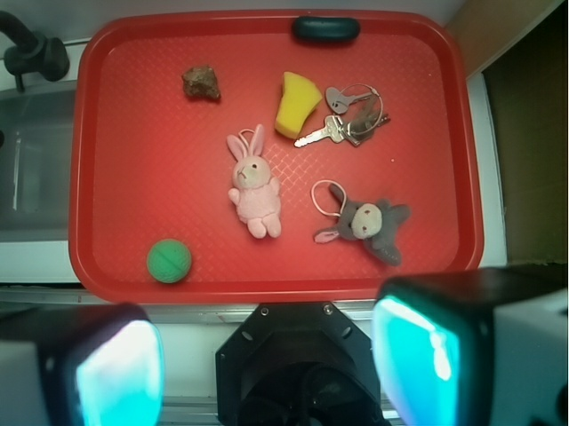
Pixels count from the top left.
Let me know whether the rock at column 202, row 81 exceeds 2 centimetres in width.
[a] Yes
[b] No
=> [a]
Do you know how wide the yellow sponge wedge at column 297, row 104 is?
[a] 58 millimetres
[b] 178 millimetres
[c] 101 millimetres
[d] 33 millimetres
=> [d]
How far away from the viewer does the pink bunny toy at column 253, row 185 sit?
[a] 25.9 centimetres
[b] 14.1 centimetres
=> [a]
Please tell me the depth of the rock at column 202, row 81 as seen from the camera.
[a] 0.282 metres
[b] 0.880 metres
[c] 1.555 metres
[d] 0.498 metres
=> [a]
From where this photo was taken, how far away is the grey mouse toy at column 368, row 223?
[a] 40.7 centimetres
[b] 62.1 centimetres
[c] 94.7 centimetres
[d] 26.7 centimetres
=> [d]
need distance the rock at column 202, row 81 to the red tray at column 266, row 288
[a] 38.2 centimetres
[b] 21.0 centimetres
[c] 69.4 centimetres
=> [b]
